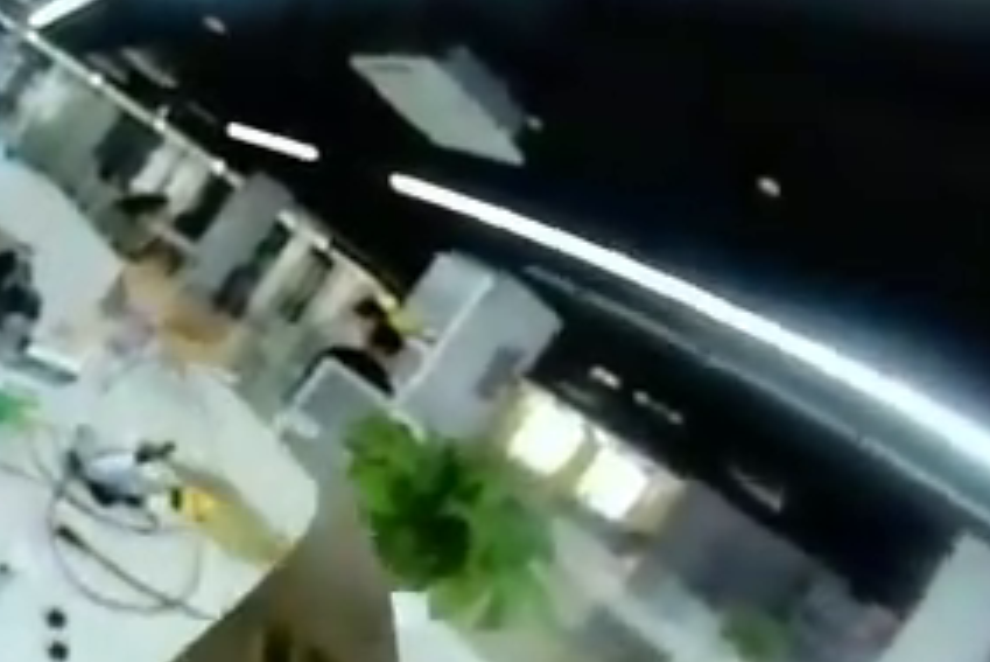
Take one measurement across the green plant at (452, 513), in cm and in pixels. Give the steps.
True size ~ 28.3 cm
Endpoints: (420, 432), (496, 623)
Size in pixels = sqrt((496 - 420)**2 + (623 - 432)**2) = 206 px
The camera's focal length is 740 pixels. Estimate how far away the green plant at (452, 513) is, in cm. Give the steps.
Distance = focal length * true size / size in pixels = 740 * 28.3 / 206 = 101.7 cm
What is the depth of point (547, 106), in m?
3.78
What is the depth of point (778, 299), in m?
3.93
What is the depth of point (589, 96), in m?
3.44
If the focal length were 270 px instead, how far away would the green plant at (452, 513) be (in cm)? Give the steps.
Distance = focal length * true size / size in pixels = 270 * 28.3 / 206 = 37.1 cm
